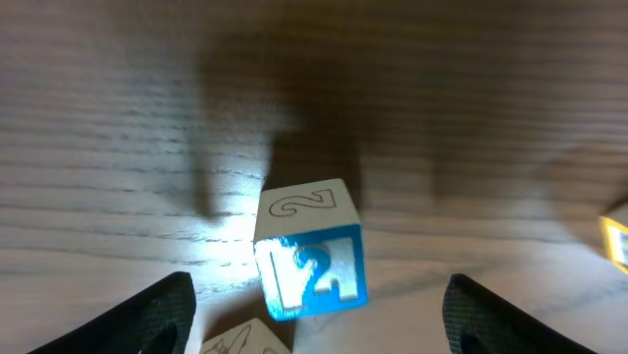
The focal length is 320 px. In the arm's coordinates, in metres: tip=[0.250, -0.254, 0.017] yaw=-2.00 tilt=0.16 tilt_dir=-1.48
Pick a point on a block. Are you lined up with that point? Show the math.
Block: pixel (308, 229)
Where the gripper would land: (313, 290)
Gap right in the image ~ -0.001 m
Gap up in the image ~ 0.022 m
Image right, in the arm's axes = (cos(yaw), sin(yaw)) = (cos(-2.00), sin(-2.00)) = (-0.416, -0.909)
Image up, in the arm's axes = (-sin(yaw), cos(yaw)) = (0.909, -0.416)
Move = gap right * image right + gap up * image up = -0.001 * (-0.416, -0.909) + 0.022 * (0.909, -0.416) = (0.020, -0.008) m
Target = tip + move = (0.250, -0.254) + (0.020, -0.008) = (0.270, -0.262) m
Distance to move = sqrt(0.020**2 + (-0.008)**2) = 0.022 m
Lined up (within 0.02 m)? 0.022 >= 0.02, so no
